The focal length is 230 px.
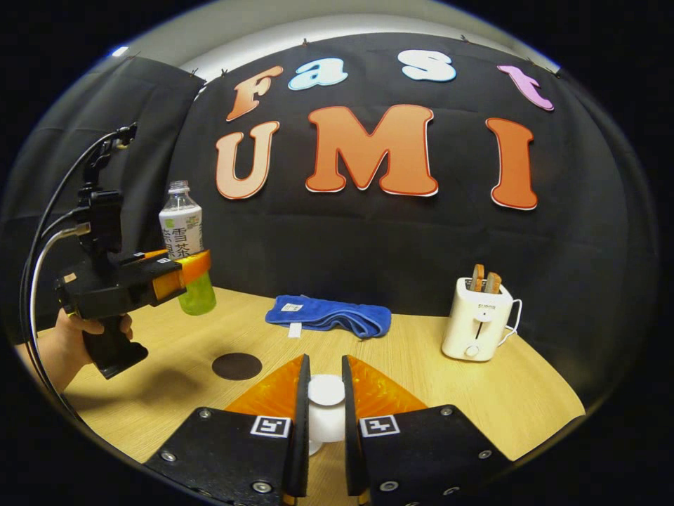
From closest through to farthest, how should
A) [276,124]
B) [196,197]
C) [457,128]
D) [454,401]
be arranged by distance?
[454,401]
[457,128]
[276,124]
[196,197]

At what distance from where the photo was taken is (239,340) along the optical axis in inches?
17.50

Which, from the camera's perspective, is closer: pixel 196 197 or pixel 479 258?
pixel 479 258

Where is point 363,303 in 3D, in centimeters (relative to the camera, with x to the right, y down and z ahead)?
(8.1, 17.4, 65.7)

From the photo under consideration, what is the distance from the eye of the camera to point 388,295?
627 mm

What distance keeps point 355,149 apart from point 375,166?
0.271ft

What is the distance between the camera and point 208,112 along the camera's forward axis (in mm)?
719

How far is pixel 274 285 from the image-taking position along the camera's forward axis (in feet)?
2.411

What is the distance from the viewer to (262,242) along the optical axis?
0.714 meters

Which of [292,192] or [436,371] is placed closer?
[436,371]

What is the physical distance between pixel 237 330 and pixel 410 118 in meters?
0.786

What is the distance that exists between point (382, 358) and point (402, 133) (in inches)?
24.53

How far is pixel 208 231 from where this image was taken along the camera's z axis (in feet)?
2.582

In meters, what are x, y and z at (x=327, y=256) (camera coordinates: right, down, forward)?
(-0.028, 0.011, 0.658)

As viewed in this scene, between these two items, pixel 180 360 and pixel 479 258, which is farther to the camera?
pixel 479 258

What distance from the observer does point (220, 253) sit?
2.566ft

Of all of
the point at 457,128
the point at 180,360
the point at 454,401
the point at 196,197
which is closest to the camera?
the point at 454,401

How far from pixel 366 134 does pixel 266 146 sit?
1.098 feet

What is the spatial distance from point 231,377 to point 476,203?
690 mm

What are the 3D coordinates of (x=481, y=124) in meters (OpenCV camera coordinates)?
(0.400, -0.398, 0.414)

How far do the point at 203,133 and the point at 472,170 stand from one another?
1037 millimetres

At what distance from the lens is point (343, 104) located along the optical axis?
548 millimetres

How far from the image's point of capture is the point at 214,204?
755 mm
